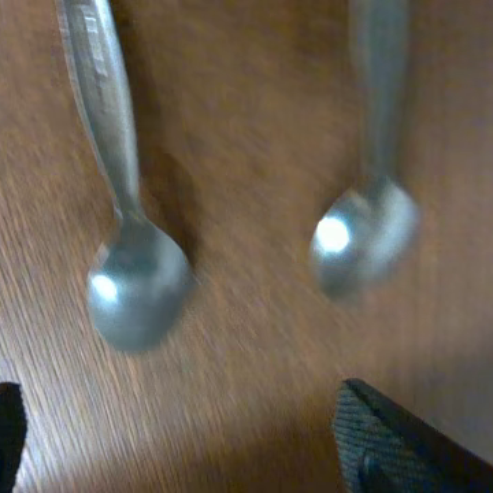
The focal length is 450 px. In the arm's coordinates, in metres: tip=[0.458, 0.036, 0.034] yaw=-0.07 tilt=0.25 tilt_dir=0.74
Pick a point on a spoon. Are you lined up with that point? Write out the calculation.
Spoon: at (141, 278)
Going straight down, the gripper lands at: (156, 322)
Error right in the image ≈ -0.004 m
Error up in the image ≈ 0.015 m
Image right, in the arm's axes = (cos(yaw), sin(yaw)) = (cos(-0.07), sin(-0.07)) = (0.998, -0.070)
Image up, in the arm's axes = (-sin(yaw), cos(yaw)) = (0.070, 0.998)
Move = error right × image right + error up × image up = -0.004 × (0.998, -0.070) + 0.015 × (0.070, 0.998) = (-0.003, 0.015) m
New position = tip + move = (0.458, 0.036) + (-0.003, 0.015) = (0.455, 0.051) m
Distance to move = √((-0.003)² + 0.015²) = 0.015 m
Lined up (within 0.02 m)? 0.015 < 0.02, so yes
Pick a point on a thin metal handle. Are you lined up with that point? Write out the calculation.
Thin metal handle: at (95, 60)
Going straight down, the gripper lands at: (156, 322)
Error right in the image ≈ -0.015 m
Error up in the image ≈ 0.073 m
Image right, in the arm's axes = (cos(yaw), sin(yaw)) = (cos(-0.07), sin(-0.07)) = (0.998, -0.070)
Image up, in the arm's axes = (-sin(yaw), cos(yaw)) = (0.070, 0.998)
Move = error right × image right + error up × image up = -0.015 × (0.998, -0.070) + 0.073 × (0.070, 0.998) = (-0.010, 0.074) m
New position = tip + move = (0.458, 0.036) + (-0.010, 0.074) = (0.448, 0.110) m
Distance to move = √((-0.010)² + 0.074²) = 0.075 m
Lined up (within 0.02 m)? 0.075 ≥ 0.02, so no
